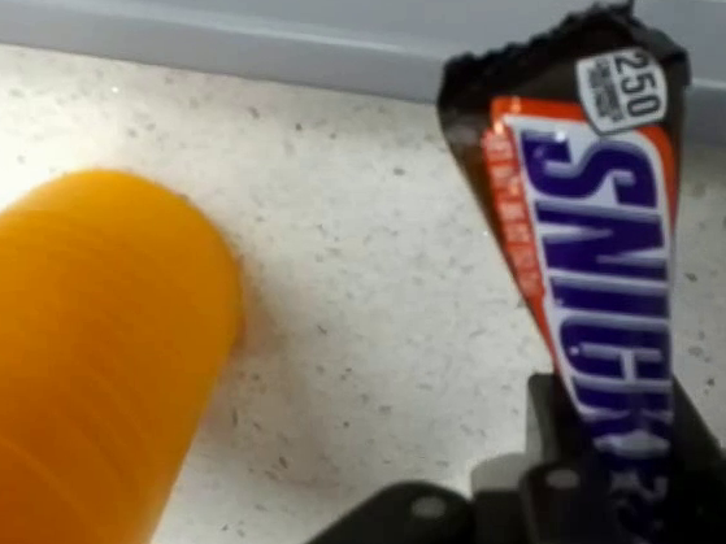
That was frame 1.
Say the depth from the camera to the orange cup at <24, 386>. 6.1 inches
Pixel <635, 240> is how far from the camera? 5.2 inches
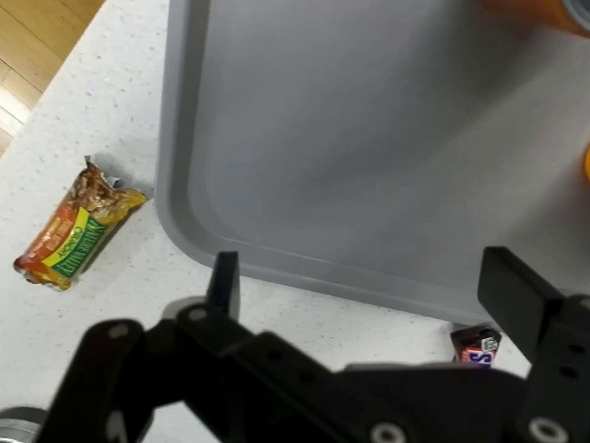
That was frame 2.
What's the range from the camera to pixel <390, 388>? 3.5 inches
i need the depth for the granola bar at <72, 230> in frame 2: 12.4 inches
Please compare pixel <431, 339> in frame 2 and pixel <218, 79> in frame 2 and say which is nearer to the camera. pixel <218, 79> in frame 2
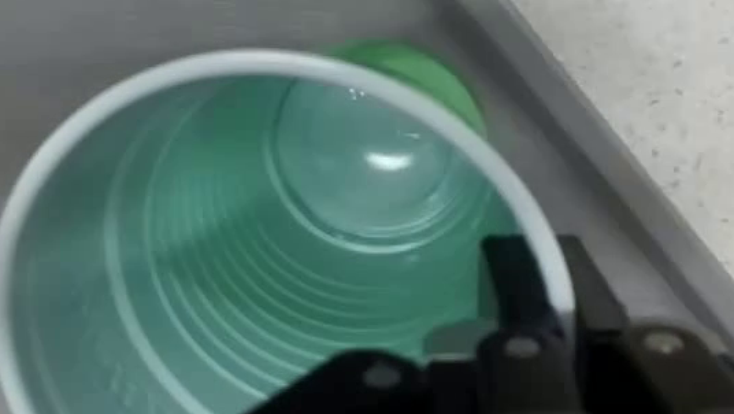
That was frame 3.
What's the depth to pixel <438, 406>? 4.9 inches
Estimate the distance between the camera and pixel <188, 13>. 12.5 inches
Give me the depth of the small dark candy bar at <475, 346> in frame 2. 13.5 inches
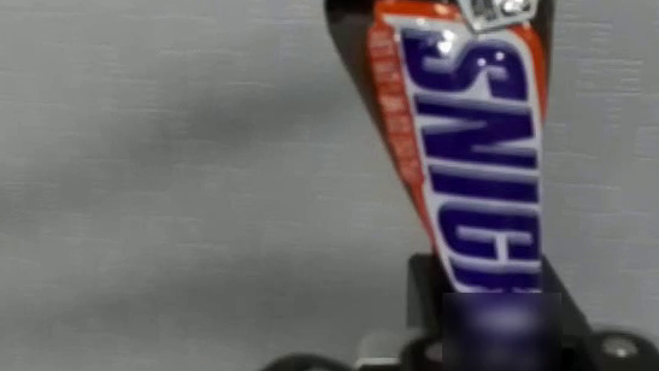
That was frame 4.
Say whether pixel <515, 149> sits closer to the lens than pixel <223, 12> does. yes
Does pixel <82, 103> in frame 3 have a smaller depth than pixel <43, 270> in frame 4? no
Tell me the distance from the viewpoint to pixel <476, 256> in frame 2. 13.4 inches
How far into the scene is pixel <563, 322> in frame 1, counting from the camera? 5.4 inches
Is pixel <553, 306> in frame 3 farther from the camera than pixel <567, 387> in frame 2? yes
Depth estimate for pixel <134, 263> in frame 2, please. 14.2 inches
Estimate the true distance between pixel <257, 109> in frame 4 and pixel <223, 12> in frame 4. 1.0 inches
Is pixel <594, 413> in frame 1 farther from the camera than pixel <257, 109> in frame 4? no
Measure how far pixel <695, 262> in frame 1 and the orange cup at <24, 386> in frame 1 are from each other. 5.1 inches
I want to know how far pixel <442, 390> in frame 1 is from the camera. 9.0 inches
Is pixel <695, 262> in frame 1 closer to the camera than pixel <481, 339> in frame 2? yes
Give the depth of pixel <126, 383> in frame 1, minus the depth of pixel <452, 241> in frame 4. 1.2 inches
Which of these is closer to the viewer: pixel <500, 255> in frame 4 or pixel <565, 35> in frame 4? pixel <500, 255> in frame 4
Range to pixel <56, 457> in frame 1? 5.9 inches
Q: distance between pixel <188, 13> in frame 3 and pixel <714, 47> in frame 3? 6.4 inches
